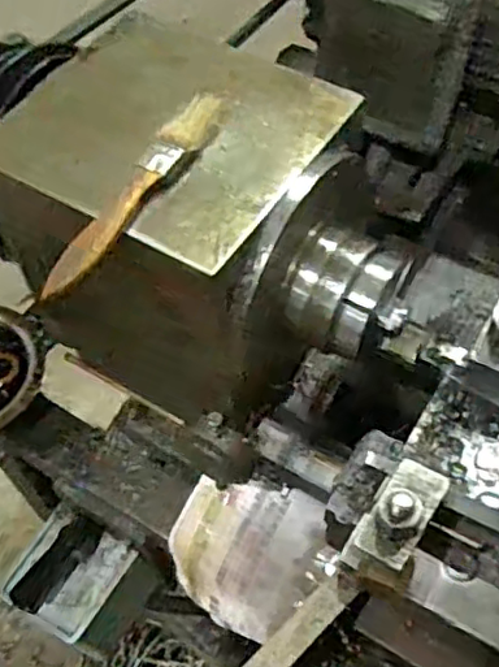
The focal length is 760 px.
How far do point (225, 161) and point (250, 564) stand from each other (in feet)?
1.052

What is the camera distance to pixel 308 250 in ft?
1.424

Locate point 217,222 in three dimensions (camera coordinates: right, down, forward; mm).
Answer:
(-16, -57, 401)

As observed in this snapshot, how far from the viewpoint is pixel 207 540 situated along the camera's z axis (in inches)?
23.75

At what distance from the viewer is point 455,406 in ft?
1.418

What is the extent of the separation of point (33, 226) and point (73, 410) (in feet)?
0.689

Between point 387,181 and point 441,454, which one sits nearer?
point 441,454

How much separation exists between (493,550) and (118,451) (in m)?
0.367

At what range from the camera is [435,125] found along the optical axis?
62.3 centimetres

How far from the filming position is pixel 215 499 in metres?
0.602

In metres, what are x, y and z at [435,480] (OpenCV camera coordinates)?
(0.092, 0.073, 0.370)

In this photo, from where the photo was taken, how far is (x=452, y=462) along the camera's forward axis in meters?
0.417

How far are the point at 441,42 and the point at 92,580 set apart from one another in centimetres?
52.2

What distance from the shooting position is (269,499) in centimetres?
58.9

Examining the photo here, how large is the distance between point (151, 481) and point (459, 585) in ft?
1.105

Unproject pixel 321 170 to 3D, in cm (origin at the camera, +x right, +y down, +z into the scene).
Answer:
(3.9, -8.7, 41.2)

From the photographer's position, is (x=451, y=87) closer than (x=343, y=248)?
No

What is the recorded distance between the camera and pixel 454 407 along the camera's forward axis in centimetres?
43.2

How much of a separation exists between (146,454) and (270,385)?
17.2 cm

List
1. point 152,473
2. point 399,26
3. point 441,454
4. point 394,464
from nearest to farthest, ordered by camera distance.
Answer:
point 394,464 → point 441,454 → point 399,26 → point 152,473

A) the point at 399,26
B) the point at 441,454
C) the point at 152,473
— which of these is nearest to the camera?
the point at 441,454

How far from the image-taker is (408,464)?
1.240 ft

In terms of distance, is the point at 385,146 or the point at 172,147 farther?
the point at 385,146
